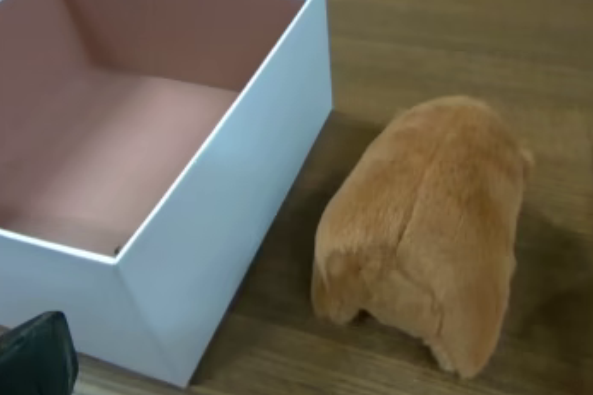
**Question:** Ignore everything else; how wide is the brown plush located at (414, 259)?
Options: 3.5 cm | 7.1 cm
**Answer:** 7.1 cm

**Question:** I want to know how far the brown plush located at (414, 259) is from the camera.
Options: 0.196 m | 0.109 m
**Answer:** 0.196 m

